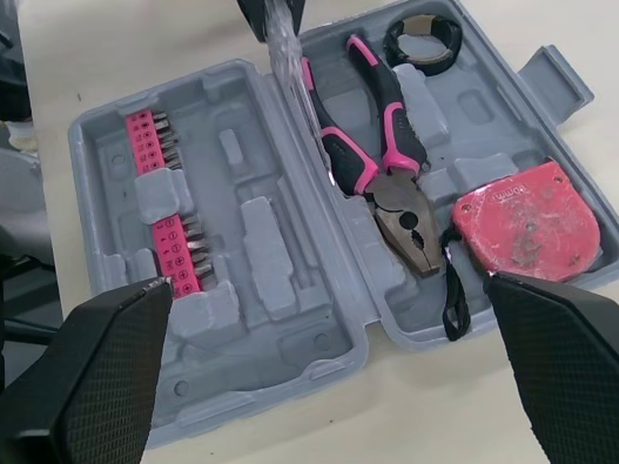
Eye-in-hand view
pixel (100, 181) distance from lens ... 26.6 cm
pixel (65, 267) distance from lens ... 25.4 cm
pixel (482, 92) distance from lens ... 27.2 cm
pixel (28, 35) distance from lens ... 34.1 cm
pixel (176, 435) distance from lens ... 19.3 cm
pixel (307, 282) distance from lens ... 22.7 cm
